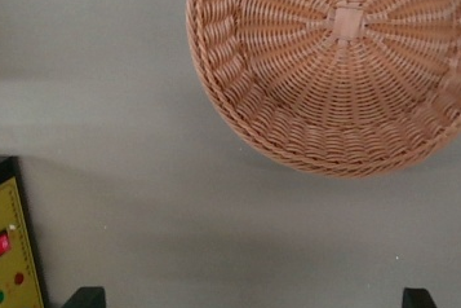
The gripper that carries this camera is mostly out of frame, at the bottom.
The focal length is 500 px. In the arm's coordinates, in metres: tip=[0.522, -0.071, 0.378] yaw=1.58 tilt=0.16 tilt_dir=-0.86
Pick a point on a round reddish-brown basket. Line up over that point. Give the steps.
Round reddish-brown basket: at (350, 14)
Spot straight below the gripper: (324, 91)
Error right in the image ~ 0.026 m
Error up in the image ~ 0.076 m
Image right, in the arm's axes = (cos(yaw), sin(yaw)) = (cos(1.58), sin(1.58)) = (-0.009, 1.000)
Image up, in the arm's axes = (-sin(yaw), cos(yaw)) = (-1.000, -0.009)
Move = error right * image right + error up * image up = 0.026 * (-0.009, 1.000) + 0.076 * (-1.000, -0.009) = (-0.076, 0.025) m
Target = tip + move = (0.522, -0.071) + (-0.076, 0.025) = (0.446, -0.046) m
Length of the move = sqrt((-0.076)**2 + 0.025**2) = 0.080 m
Lined up before moving (within 0.02 m)? 0.080 >= 0.02, so no
